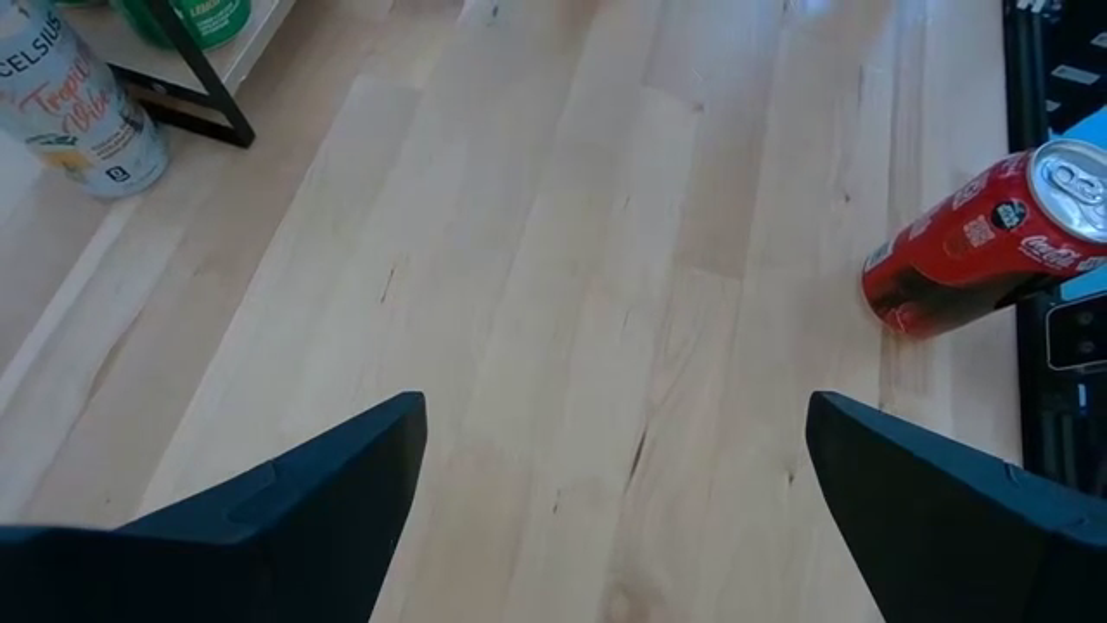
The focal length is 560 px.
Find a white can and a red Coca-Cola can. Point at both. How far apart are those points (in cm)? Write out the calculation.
White can: pixel (71, 113), depth ≈ 26.8 cm
Red Coca-Cola can: pixel (1012, 236), depth ≈ 25.7 cm
Offset in the image plane ≈ 45.0 cm
Depth offset = 26.8 − 25.7 = 1.1 cm
Distance = √(offset in the image plane² + depth offset²) = √(45.0² + 1.1²) = 45.0 cm
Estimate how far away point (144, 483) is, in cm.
27.8
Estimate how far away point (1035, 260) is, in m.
0.256
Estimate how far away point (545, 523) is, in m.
0.293
